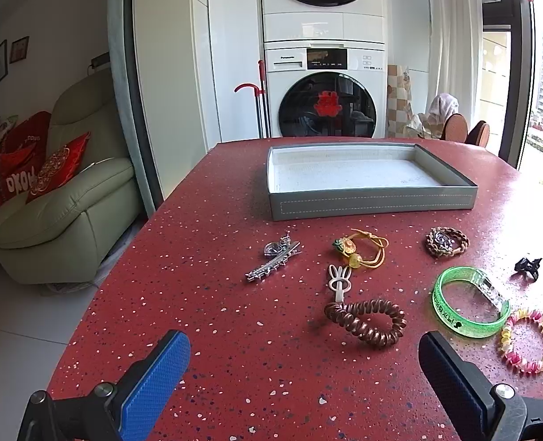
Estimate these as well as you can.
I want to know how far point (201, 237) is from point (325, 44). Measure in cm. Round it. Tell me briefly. Roughly 122 centimetres.
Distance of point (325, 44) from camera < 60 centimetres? No
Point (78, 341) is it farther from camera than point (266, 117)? No
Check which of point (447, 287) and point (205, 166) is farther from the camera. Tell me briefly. Point (205, 166) is further away.
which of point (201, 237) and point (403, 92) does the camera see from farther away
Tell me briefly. Farther: point (403, 92)
